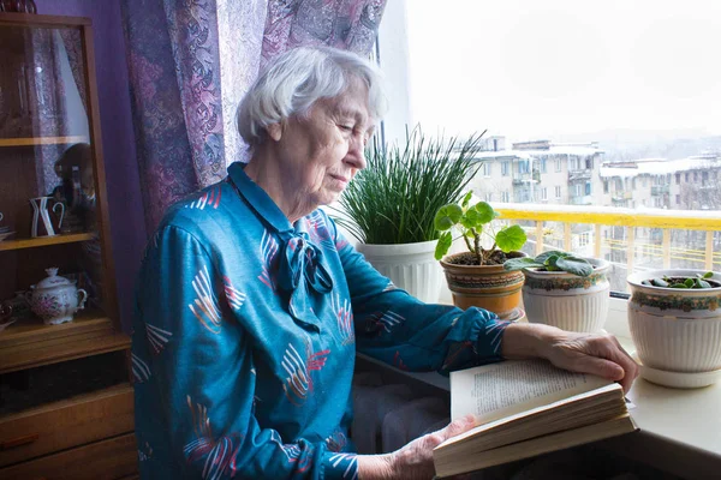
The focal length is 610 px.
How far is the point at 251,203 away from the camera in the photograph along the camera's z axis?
113 cm

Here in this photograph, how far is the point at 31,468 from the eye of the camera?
176 cm

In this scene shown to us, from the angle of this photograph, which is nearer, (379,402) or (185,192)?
(379,402)

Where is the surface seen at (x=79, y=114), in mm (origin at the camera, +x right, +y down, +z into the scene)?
(-889, -398, 1922)

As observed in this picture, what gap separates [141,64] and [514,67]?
1137 millimetres

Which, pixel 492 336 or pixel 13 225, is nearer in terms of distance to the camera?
pixel 492 336

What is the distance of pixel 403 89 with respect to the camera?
2023 mm

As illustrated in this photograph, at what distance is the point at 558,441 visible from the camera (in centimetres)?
78

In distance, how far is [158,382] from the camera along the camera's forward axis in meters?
1.00

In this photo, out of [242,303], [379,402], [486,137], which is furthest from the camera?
[486,137]

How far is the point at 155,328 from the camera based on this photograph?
984 mm

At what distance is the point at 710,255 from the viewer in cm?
135

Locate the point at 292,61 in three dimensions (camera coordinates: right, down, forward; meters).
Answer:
(-0.13, -0.34, 1.17)

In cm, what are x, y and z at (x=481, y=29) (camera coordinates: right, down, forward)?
(34, -59, 171)

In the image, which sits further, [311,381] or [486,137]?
[486,137]

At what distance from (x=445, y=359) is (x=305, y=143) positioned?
19.7 inches

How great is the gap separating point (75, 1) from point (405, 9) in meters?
1.14

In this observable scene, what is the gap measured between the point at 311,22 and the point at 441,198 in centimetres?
58

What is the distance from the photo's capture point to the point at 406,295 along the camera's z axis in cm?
134

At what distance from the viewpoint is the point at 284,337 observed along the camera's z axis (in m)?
1.06

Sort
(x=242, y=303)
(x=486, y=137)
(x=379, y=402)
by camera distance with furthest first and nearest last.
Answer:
(x=486, y=137), (x=379, y=402), (x=242, y=303)

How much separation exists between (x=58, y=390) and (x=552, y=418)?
1601mm

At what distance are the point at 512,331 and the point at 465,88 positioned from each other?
927mm
